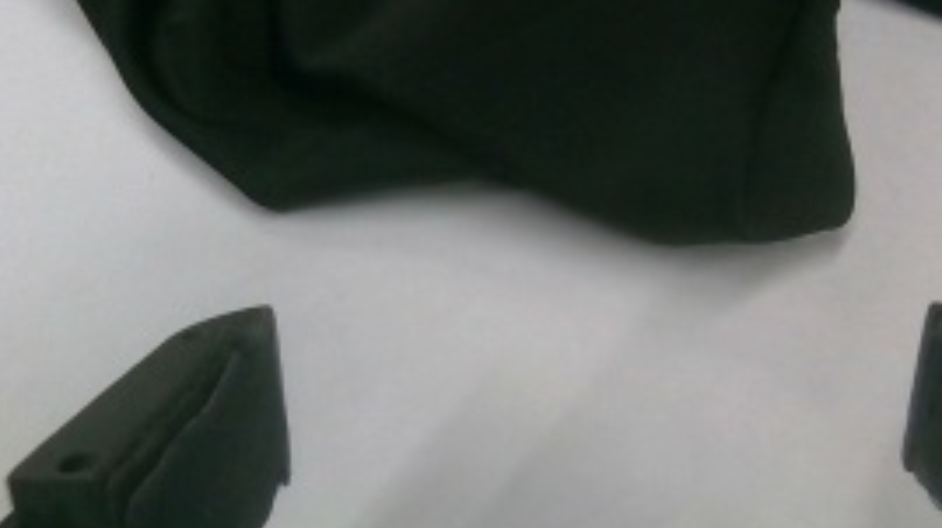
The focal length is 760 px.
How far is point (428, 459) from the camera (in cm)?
14.1
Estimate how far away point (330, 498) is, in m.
0.136
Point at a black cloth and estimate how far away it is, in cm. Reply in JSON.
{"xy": [548, 33], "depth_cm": 15.9}
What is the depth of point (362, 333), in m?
0.153
